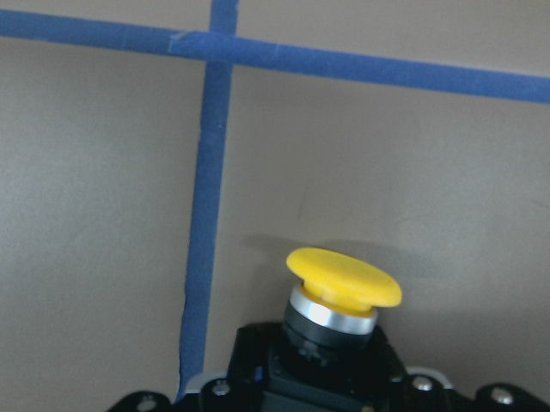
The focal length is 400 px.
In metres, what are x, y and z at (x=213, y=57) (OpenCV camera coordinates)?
(-0.024, -0.057, 0.151)

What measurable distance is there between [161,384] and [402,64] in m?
0.156

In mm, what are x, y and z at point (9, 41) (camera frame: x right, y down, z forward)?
(-101, -63, 149)

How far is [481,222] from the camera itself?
157mm

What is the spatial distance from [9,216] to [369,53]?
0.497 feet

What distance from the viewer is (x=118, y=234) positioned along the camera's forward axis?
0.154 m

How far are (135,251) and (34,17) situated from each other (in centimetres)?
9.6

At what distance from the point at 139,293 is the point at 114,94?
0.252 feet

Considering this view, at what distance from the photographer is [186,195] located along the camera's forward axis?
154 millimetres

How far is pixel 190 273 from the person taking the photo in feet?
0.510

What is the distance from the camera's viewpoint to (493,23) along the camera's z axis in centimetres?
15.3

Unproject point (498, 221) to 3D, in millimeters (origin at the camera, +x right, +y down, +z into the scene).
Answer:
(87, 5, 157)

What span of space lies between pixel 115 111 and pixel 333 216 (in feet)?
0.304

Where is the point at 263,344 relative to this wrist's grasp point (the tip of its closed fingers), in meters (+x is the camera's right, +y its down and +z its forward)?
(-0.017, -0.010, -0.024)

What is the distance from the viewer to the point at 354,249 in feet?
0.513

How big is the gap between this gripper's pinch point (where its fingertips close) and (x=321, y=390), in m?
0.050

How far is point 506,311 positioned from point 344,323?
0.077 metres

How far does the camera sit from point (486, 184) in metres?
0.156

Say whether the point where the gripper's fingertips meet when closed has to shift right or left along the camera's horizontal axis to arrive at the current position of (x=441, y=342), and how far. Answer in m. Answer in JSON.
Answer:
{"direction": "right", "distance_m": 0.053}

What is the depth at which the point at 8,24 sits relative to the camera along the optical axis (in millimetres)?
149

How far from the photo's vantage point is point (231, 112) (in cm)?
15.2
